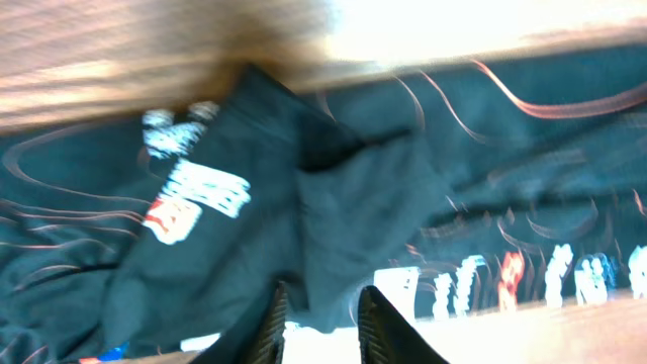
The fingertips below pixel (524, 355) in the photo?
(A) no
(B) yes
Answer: A
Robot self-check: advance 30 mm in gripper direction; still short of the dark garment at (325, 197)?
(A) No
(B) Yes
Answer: B
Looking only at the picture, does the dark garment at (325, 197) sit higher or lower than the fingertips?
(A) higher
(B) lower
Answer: A
